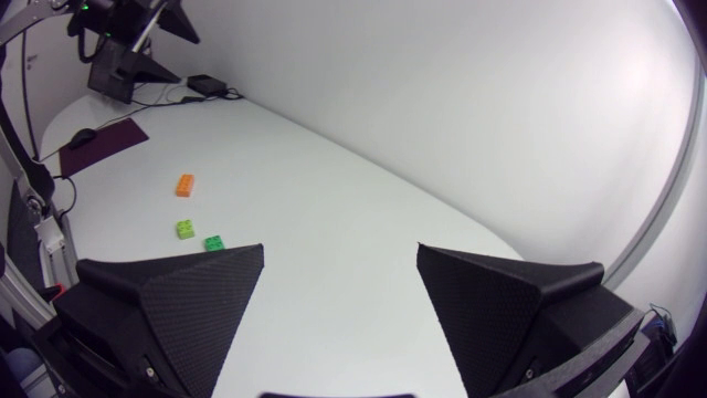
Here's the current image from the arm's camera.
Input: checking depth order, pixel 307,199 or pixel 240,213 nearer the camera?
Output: pixel 240,213
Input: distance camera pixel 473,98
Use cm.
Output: 61.9
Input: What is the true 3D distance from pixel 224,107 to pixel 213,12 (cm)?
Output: 61.2
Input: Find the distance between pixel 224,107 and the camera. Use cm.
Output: 94.3
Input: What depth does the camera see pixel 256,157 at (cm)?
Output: 70.1
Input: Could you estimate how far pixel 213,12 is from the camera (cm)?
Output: 96.0
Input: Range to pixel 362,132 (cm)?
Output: 85.0
